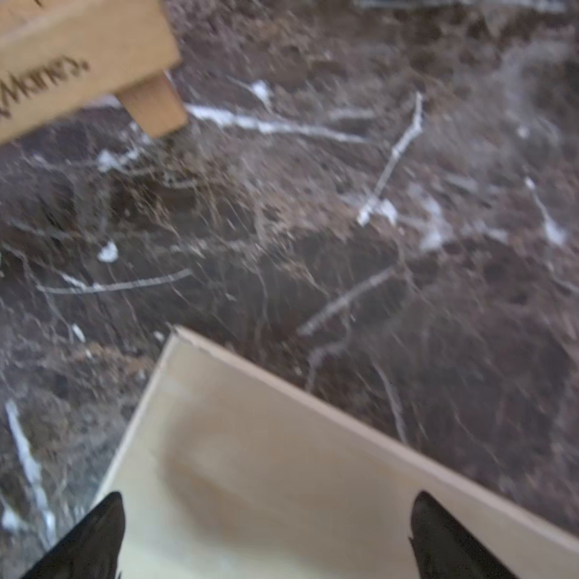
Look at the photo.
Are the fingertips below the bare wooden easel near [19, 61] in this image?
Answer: Yes.
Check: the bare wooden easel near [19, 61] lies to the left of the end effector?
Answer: Yes.
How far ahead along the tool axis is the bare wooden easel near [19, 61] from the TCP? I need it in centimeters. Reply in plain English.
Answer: The approach-axis offset between the TCP and the bare wooden easel near [19, 61] is 3.7 centimeters.
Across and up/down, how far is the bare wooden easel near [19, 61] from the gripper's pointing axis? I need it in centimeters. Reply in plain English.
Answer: The alignment correction needed for the bare wooden easel near [19, 61] in the gripper's own frame is 6.9 centimeters left and 10.0 centimeters up.
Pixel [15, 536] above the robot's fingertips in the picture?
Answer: No.
